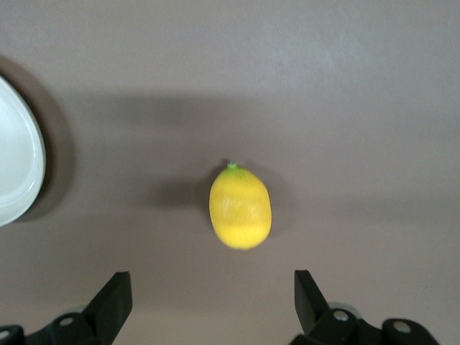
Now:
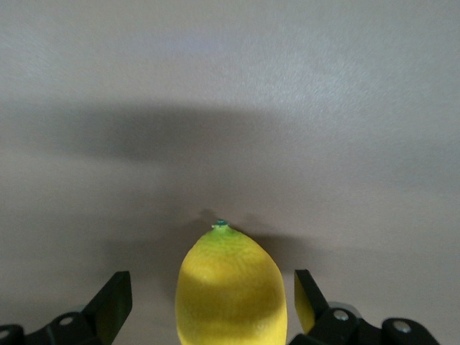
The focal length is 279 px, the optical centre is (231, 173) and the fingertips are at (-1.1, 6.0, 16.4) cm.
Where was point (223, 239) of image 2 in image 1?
[235, 171]
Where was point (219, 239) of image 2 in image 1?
[232, 171]
